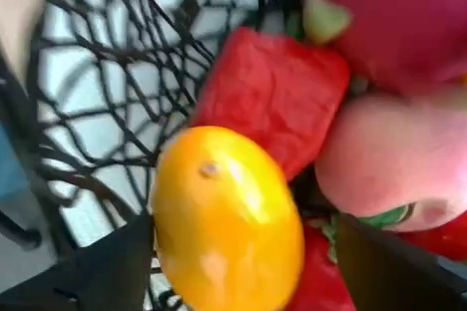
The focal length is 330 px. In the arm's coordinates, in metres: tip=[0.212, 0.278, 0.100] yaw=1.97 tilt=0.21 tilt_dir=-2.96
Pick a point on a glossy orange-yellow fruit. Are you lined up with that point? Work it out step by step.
Glossy orange-yellow fruit: pixel (225, 234)
Where the gripper would land: (253, 234)
Gap right in the picture ≈ -0.010 m
Gap up in the picture ≈ 0.004 m
Picture right, in the arm's axes = (cos(yaw), sin(yaw)) = (cos(1.97), sin(1.97)) = (-0.389, 0.921)
Picture up, in the arm's axes = (-sin(yaw), cos(yaw)) = (-0.921, -0.389)
Move = gap right · picture right + gap up · picture up = -0.010 · (-0.389, 0.921) + 0.004 · (-0.921, -0.389) = (0.000, -0.011) m
Target = tip + move = (0.212, 0.278) + (0.000, -0.011) = (0.212, 0.267) m
Length of the move = √(0.000² + (-0.011)²) = 0.011 m
Lined up (within 0.02 m)? 0.011 < 0.02, so yes
